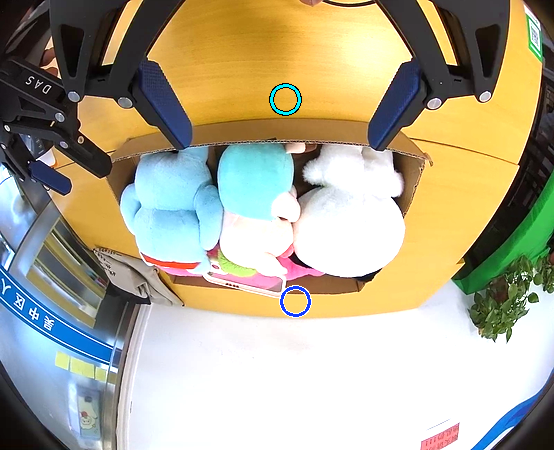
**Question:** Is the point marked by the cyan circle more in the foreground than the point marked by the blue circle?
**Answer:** Yep

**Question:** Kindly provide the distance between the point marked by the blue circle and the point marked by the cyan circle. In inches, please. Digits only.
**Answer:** 25.0

